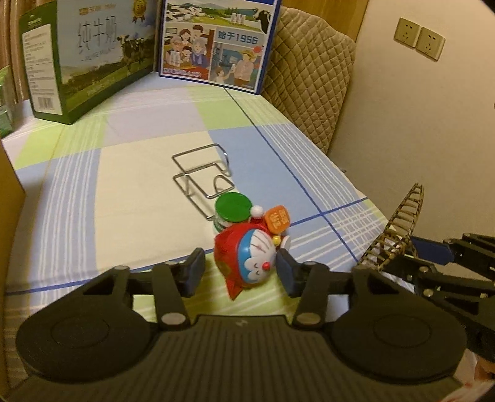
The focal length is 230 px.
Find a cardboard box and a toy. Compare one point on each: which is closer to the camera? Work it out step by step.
Cardboard box: pixel (85, 49), depth ≈ 23.2 cm
Toy: pixel (244, 251), depth ≈ 14.4 cm
Depths: 14.4 < 23.2
Answer: toy
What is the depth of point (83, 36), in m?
0.213
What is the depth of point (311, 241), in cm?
21.0
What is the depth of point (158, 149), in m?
0.264
